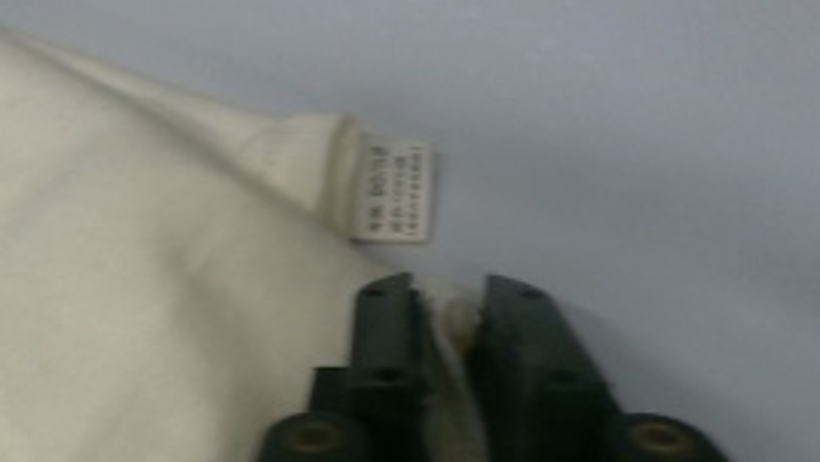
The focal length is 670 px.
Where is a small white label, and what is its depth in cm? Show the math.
Pixel: (393, 182)
Opposite edges: (355, 187), (428, 191)
Size in pixels = √((428 - 355)² + (191 - 187)²) = 73 px
Physical size ≈ 1.4 cm
Depth = focal length × physical size / size in pixels = 670 × 1.4 / 73 = 12.8 cm
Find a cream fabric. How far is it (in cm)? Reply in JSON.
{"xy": [50, 273], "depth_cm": 9.7}
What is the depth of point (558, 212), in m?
0.120
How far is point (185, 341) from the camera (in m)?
0.092
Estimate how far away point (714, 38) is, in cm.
13.2
